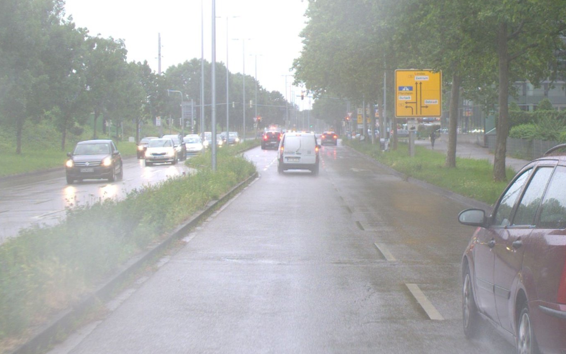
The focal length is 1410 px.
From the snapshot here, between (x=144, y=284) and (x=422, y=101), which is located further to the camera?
(x=422, y=101)

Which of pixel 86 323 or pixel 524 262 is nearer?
pixel 524 262

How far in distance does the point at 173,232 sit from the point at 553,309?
12611mm

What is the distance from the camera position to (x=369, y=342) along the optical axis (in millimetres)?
10645

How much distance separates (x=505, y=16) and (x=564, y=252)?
113 feet

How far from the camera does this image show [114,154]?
178ft

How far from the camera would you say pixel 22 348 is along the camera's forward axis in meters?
9.29

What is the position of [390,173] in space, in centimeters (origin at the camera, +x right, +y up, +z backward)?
(601, 21, -7904)

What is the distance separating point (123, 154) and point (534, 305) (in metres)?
47.6

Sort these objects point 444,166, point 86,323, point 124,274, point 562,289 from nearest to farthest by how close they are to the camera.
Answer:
1. point 562,289
2. point 86,323
3. point 124,274
4. point 444,166

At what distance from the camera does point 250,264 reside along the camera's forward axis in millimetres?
17053

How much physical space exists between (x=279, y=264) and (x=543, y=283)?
9946 mm

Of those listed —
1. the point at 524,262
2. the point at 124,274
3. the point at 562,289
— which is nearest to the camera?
the point at 562,289

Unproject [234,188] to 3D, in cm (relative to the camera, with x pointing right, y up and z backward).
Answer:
(-121, -27, -3500)

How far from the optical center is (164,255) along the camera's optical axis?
17250 mm

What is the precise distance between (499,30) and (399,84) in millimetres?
33228

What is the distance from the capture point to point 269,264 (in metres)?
16.9

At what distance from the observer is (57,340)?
10216 millimetres

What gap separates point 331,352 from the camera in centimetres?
1005

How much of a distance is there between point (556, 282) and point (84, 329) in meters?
4.87

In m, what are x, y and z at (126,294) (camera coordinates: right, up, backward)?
(-1.48, -1.11, -13.52)

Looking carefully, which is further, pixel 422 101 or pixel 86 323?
pixel 422 101

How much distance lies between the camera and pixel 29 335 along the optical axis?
959cm
